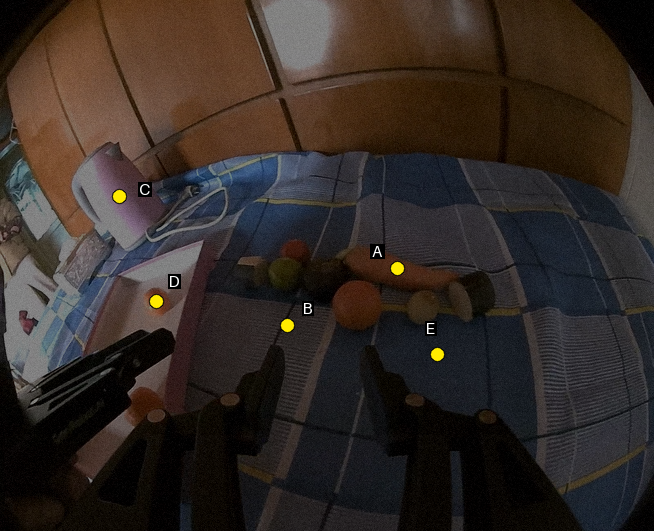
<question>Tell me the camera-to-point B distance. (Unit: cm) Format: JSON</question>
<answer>{"value_cm": 21.6}</answer>
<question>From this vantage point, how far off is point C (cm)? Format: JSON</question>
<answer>{"value_cm": 36.2}</answer>
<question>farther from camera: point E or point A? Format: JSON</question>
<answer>{"value": "point A"}</answer>
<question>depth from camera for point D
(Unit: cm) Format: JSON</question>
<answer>{"value_cm": 25.2}</answer>
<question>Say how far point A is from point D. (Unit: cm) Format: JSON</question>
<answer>{"value_cm": 26.6}</answer>
